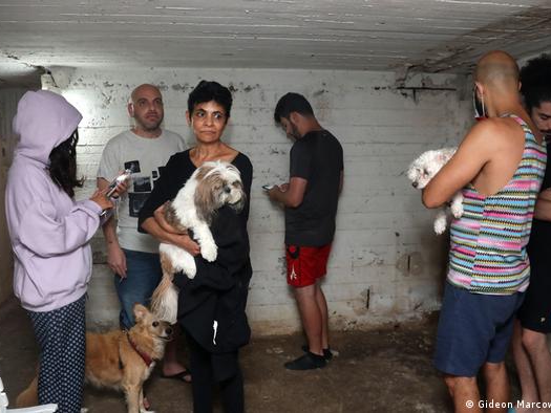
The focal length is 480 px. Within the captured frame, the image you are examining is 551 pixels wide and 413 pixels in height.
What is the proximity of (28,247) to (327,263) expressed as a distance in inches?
117

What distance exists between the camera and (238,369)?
2.58 meters

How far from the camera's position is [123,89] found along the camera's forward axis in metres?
4.31

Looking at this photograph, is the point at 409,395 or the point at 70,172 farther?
the point at 409,395

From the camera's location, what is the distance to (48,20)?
8.91 ft

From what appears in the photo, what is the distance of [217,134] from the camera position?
2530mm

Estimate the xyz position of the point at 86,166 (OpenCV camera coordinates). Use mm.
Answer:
(-1696, -364, 4384)

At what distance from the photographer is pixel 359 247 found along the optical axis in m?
4.72

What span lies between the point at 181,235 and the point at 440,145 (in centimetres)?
323

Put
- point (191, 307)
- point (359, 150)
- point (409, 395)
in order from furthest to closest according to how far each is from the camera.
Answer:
point (359, 150) > point (409, 395) > point (191, 307)

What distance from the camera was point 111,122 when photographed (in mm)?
4328

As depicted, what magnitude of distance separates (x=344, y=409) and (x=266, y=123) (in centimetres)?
256

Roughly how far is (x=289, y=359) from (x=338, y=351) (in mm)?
464

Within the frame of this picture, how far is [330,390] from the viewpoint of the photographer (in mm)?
3643

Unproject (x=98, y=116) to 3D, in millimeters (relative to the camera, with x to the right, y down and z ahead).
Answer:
(-1570, -797, 4319)

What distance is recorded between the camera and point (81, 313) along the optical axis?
2497 millimetres

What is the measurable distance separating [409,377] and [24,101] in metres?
3.31

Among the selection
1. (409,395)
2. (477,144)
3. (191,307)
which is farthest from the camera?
(409,395)

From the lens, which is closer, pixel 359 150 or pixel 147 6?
pixel 147 6

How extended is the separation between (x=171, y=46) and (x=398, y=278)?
3.08 meters

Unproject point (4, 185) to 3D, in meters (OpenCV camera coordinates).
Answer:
(-3.19, -0.25, 5.81)

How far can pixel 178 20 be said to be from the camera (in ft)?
8.94

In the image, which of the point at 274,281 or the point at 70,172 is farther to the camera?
the point at 274,281
